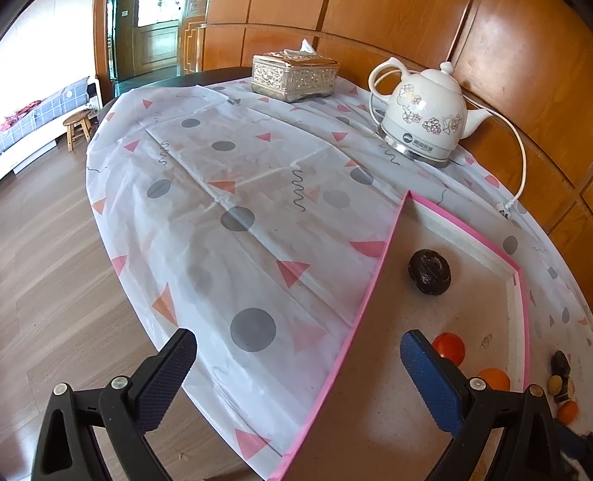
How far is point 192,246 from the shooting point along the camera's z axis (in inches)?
7.26

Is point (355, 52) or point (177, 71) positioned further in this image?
point (177, 71)

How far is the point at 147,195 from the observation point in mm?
215

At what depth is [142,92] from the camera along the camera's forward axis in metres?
0.341

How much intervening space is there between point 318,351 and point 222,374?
0.065m

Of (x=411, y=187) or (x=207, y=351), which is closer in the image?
(x=207, y=351)

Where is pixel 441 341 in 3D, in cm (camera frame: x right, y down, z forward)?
(10.5, 7.1, 14.3)

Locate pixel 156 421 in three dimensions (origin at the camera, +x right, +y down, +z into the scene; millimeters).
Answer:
(-49, 61, 56)

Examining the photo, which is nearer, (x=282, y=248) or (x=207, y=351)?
(x=207, y=351)

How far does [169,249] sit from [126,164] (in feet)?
0.541

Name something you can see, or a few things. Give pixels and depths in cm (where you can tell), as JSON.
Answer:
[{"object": "stool", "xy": [76, 117]}, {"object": "white electric kettle", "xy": [425, 114], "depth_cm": 31.2}, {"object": "silver tissue box", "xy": [294, 76], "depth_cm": 39.5}]

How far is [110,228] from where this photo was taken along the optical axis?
0.199 meters

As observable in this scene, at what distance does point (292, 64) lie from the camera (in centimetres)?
37.5

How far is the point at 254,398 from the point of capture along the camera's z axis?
0.424 ft

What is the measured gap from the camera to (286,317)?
0.525 ft

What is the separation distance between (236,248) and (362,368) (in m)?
0.128

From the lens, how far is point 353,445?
107 millimetres

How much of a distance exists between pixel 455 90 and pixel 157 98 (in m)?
0.542
